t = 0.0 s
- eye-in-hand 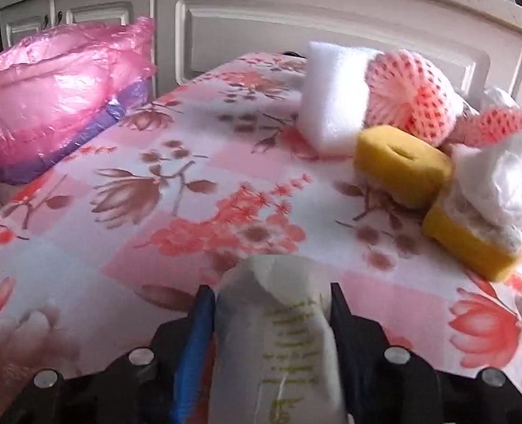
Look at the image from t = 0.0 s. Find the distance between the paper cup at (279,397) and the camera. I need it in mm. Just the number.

79

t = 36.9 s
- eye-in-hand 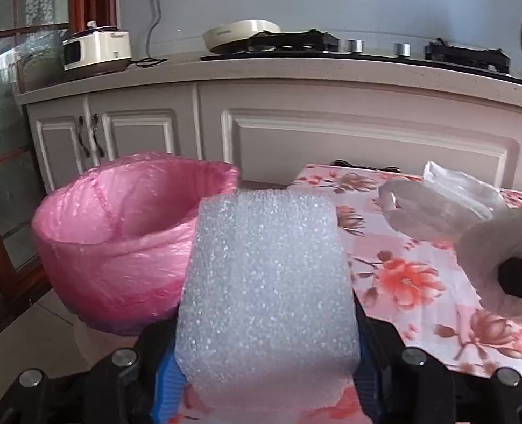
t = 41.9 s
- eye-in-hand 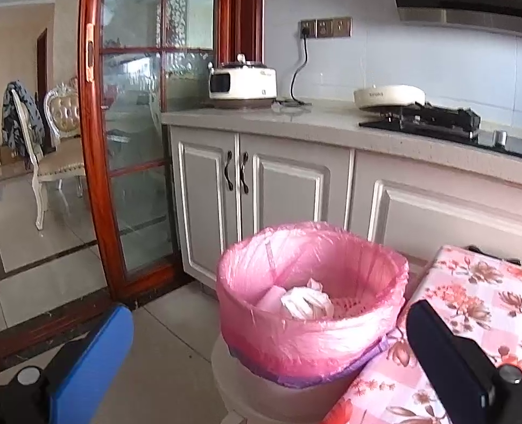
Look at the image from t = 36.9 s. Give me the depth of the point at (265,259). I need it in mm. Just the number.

100

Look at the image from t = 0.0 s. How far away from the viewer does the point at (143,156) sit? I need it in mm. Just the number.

246

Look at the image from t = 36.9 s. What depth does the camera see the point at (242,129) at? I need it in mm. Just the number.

697

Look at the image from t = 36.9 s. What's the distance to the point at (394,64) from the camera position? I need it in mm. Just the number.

502

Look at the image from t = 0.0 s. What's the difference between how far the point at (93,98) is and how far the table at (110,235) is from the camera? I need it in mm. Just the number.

88

